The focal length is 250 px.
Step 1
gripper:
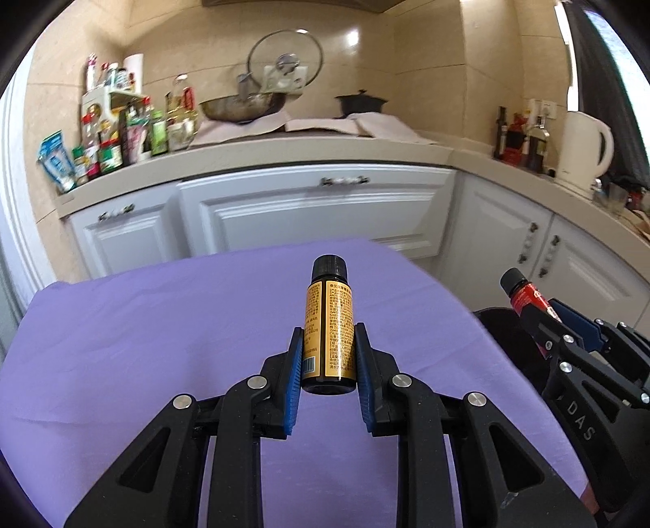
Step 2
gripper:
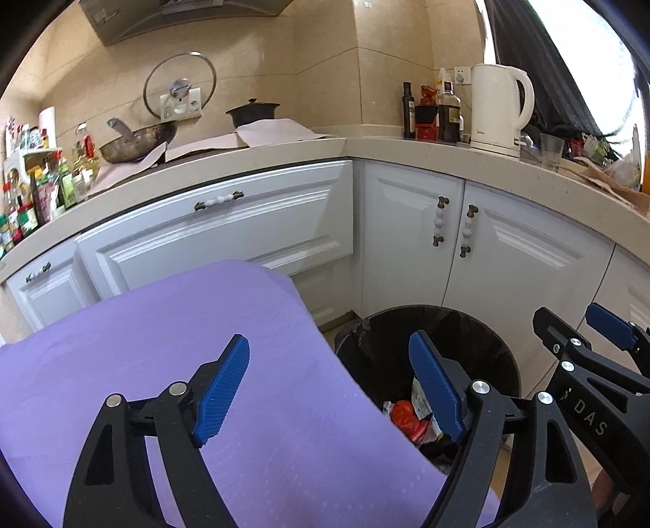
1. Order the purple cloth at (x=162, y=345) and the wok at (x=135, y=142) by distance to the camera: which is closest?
In this photo, of the purple cloth at (x=162, y=345) and the wok at (x=135, y=142), the one closer to the camera is the purple cloth.
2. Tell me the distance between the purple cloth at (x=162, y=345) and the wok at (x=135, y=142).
The estimated distance from the wok at (x=135, y=142) to the purple cloth at (x=162, y=345) is 65.5 cm.
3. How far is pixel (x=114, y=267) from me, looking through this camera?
Pixel (x=114, y=267) has a depth from the camera of 43.4 cm.
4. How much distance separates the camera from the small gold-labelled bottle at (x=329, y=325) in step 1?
The small gold-labelled bottle at (x=329, y=325) in step 1 sits 10.7 cm from the camera.
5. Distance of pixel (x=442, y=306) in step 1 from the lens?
The camera's distance to pixel (x=442, y=306) in step 1 comes out to 29.9 cm.
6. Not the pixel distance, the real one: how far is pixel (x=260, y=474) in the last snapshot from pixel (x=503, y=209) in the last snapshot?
The real-world distance between pixel (x=260, y=474) in the last snapshot and pixel (x=503, y=209) in the last snapshot is approximately 52.7 cm.
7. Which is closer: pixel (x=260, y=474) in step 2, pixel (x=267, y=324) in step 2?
Comparing pixel (x=260, y=474) in step 2 with pixel (x=267, y=324) in step 2, the nearer to the camera is pixel (x=260, y=474) in step 2.
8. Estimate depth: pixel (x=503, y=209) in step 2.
The z-distance from the camera to pixel (x=503, y=209) in step 2 is 37.8 cm.
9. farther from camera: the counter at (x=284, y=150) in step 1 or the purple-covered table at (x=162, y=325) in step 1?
Seen from the camera, of the counter at (x=284, y=150) in step 1 and the purple-covered table at (x=162, y=325) in step 1 the further one is the counter.
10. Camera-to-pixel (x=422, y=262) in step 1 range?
Pixel (x=422, y=262) in step 1 is at a depth of 88.2 cm.
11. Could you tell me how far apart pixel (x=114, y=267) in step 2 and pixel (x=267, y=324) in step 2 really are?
The straight-line distance between pixel (x=114, y=267) in step 2 and pixel (x=267, y=324) in step 2 is 48.2 cm.
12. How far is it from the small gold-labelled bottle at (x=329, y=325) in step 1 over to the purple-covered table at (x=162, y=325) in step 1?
The distance of the small gold-labelled bottle at (x=329, y=325) in step 1 from the purple-covered table at (x=162, y=325) in step 1 is about 25.7 cm.
